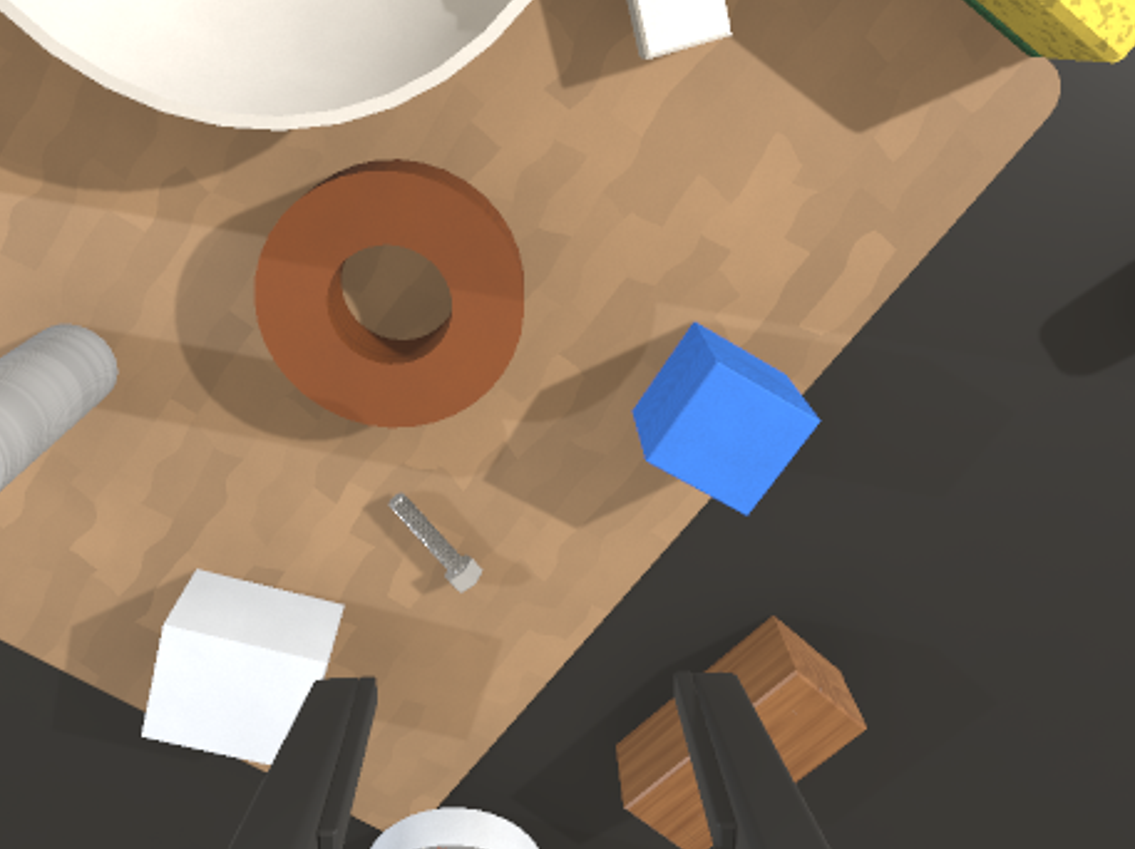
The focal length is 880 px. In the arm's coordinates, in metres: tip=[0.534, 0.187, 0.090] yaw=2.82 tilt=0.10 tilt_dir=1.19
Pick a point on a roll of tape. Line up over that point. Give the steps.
Roll of tape: at (358, 353)
Going straight down, the gripper lands at: (525, 377)
Gap right in the image ≈ -0.043 m
Gap up in the image ≈ 0.014 m
Image right, in the arm's axes = (cos(yaw), sin(yaw)) = (cos(2.82), sin(2.82)) = (-0.949, 0.316)
Image up, in the arm's axes = (-sin(yaw), cos(yaw)) = (-0.316, -0.949)
Move = gap right * image right + gap up * image up = -0.043 * (-0.949, 0.316) + 0.014 * (-0.316, -0.949) = (0.036, -0.027) m
Target = tip + move = (0.534, 0.187) + (0.036, -0.027) = (0.570, 0.160) m
Length of the move = sqrt(0.036^2 + (-0.027)^2) = 0.045 m
Already lined up (within 0.02 m)? 0.045 >= 0.02, so no
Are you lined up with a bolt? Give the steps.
Bolt: at (438, 544)
Going straight down, the gripper lands at: (525, 377)
Gap right in the image ≈ -0.026 m
Gap up in the image ≈ -0.051 m
Image right, in the arm's axes = (cos(yaw), sin(yaw)) = (cos(2.82), sin(2.82)) = (-0.949, 0.316)
Image up, in the arm's axes = (-sin(yaw), cos(yaw)) = (-0.316, -0.949)
Move = gap right * image right + gap up * image up = -0.026 * (-0.949, 0.316) + (-0.051) * (-0.316, -0.949) = (0.041, 0.040) m
Target = tip + move = (0.534, 0.187) + (0.041, 0.040) = (0.575, 0.227) m
Length of the move = sqrt(0.041^2 + 0.040^2) = 0.057 m
Lined up (within 0.02 m)? 0.057 >= 0.02, so no
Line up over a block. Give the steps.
Block: at (721, 420)
Going straight down, the gripper lands at: (525, 377)
Gap right in the image ≈ 0.049 m
Gap up in the image ≈ 0.001 m
Image right, in the arm's axes = (cos(yaw), sin(yaw)) = (cos(2.82), sin(2.82)) = (-0.949, 0.316)
Image up, in the arm's axes = (-sin(yaw), cos(yaw)) = (-0.316, -0.949)
Move = gap right * image right + gap up * image up = 0.049 * (-0.949, 0.316) + 0.001 * (-0.316, -0.949) = (-0.047, 0.015) m
Target = tip + move = (0.534, 0.187) + (-0.047, 0.015) = (0.487, 0.202) m
Length of the move = sqrt((-0.047)^2 + 0.015^2) = 0.049 m
Already lined up (within 0.02 m)? 0.049 >= 0.02, so no
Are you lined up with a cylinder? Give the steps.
Cylinder: at (3, 418)
Going straight down, the gripper lands at: (525, 377)
Gap right in the image ≈ -0.118 m
Gap up in the image ≈ 0.012 m (as if seen from straight overhead; perspective puts the point's pixel below the landing spot)
Image right, in the arm's axes = (cos(yaw), sin(yaw)) = (cos(2.82), sin(2.82)) = (-0.949, 0.316)
Image up, in the arm's axes = (-sin(yaw), cos(yaw)) = (-0.316, -0.949)
Move = gap right * image right + gap up * image up = -0.118 * (-0.949, 0.316) + 0.012 * (-0.316, -0.949) = (0.108, -0.049) m
Target = tip + move = (0.534, 0.187) + (0.108, -0.049) = (0.642, 0.138) m
Length of the move = sqrt(0.108^2 + (-0.049)^2) = 0.119 m
Lined up (within 0.02 m)? 0.119 >= 0.02, so no
